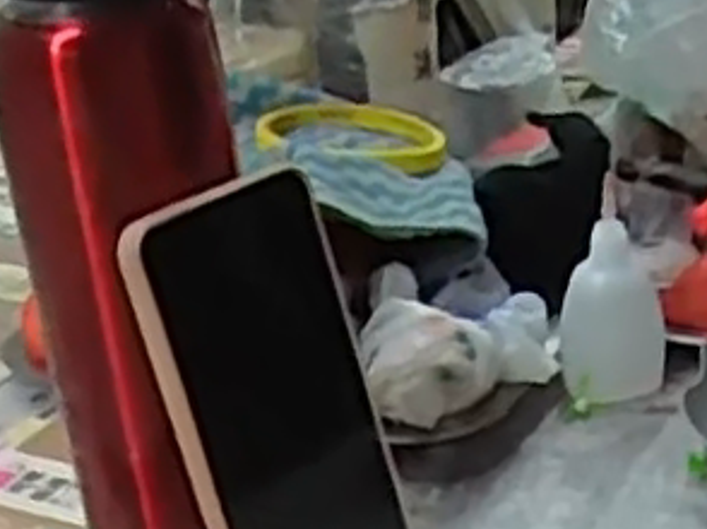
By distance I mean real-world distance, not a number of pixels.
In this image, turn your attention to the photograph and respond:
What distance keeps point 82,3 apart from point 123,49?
0.021 metres

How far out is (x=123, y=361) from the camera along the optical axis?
504 millimetres

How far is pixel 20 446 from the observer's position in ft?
2.140

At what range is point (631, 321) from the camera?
2.084 feet

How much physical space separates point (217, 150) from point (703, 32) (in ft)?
0.967

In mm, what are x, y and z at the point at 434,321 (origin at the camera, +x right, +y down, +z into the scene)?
(33, 23, 585)

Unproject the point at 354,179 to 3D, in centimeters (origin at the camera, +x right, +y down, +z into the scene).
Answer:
(0.1, -3.8, 65.0)

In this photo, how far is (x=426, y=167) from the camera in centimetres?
69.3

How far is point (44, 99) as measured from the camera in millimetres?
474

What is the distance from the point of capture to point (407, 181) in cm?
67.2

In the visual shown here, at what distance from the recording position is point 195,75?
498mm

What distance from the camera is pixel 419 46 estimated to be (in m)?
0.791

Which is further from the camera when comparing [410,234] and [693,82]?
[693,82]

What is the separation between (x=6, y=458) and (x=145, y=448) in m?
0.155

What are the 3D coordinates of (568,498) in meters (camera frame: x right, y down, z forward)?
(0.085, 0.092, 0.565)

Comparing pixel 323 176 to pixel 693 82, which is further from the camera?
pixel 693 82

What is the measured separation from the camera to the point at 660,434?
59.9 cm

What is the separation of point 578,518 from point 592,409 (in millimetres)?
79

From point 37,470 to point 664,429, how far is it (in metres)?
0.270

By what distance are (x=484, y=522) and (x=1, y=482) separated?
21.6 centimetres
